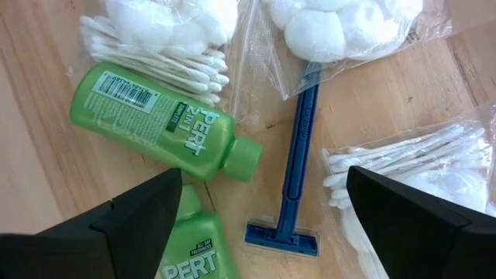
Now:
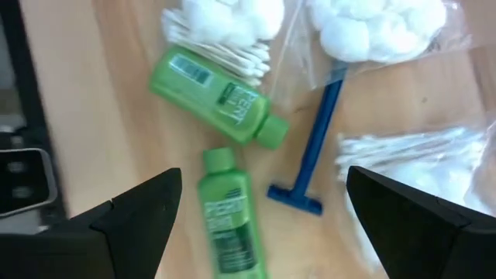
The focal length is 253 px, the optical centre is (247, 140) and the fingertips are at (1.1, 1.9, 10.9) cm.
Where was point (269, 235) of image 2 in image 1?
out of view
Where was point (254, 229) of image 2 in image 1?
out of view
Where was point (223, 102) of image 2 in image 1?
[173, 128]
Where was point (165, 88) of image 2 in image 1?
[92, 118]
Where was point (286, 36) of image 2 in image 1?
[244, 37]
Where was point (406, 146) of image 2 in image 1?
[403, 153]
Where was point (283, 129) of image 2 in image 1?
[255, 153]
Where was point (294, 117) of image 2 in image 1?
[266, 136]
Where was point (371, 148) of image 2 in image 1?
[364, 161]
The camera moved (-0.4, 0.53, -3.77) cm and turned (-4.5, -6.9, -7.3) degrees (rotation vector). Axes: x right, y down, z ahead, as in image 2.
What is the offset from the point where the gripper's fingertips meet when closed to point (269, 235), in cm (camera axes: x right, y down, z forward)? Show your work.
Same point in image 1: out of view, so can't triangulate
Depth by eye ~ 18.6 cm
Right of the camera = (x - centre x) * depth / focal length = (269 - 247) * 18.6 / 253 = 1.6 cm
Down from the camera = (y - centre y) * depth / focal length = (235 - 140) * 18.6 / 253 = 7.0 cm
Offset = (right, down, depth) - fingertips = (1.6, 7.0, 18.6) - (1.1, 1.9, 10.9) = (0.5, 5.1, 7.7) cm
Between the fingers? no
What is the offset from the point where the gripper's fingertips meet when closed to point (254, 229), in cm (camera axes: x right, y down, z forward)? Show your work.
Same point in image 1: out of view, so can't triangulate
Depth by eye ~ 16.7 cm
Right of the camera = (x - centre x) * depth / focal length = (254 - 247) * 16.7 / 253 = 0.5 cm
Down from the camera = (y - centre y) * depth / focal length = (229 - 140) * 16.7 / 253 = 5.9 cm
Offset = (right, down, depth) - fingertips = (0.5, 5.9, 16.7) - (1.1, 1.9, 10.9) = (-0.6, 4.0, 5.8) cm
Between the fingers? no
